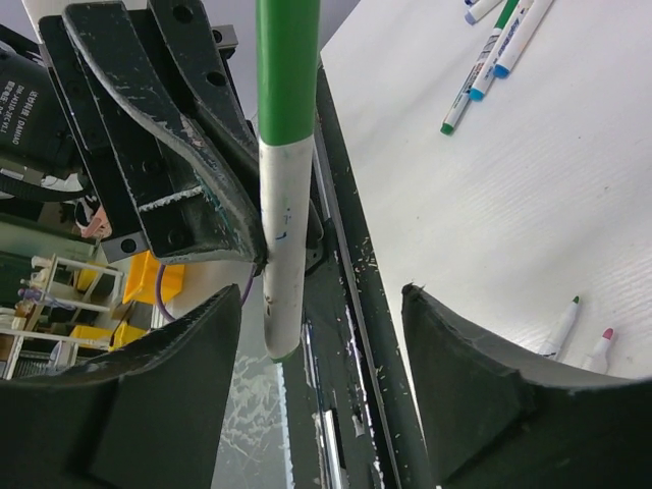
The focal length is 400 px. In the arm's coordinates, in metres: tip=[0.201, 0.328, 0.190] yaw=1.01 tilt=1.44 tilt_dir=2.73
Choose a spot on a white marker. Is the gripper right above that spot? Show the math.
White marker: at (555, 340)
Spot straight below the gripper: (321, 290)
Gap right in the picture ≈ 0.020 m
Gap up in the picture ≈ 0.006 m (as if seen from straight overhead; perspective puts the point's pixel below the landing spot)
Picture right, in the arm's axes = (cos(yaw), sin(yaw)) = (cos(1.01), sin(1.01)) = (0.532, 0.847)
Picture up, in the arm's axes = (-sin(yaw), cos(yaw)) = (-0.847, 0.532)
Move = gap right * picture right + gap up * picture up = 0.020 * (0.532, 0.847) + 0.006 * (-0.847, 0.532) = (0.006, 0.020) m
Goal = tip + move = (0.201, 0.328) + (0.006, 0.020) = (0.207, 0.348) m
Length of the move = sqrt(0.006^2 + 0.020^2) = 0.021 m
Lined up (within 0.02 m)? 0.021 >= 0.02, so no
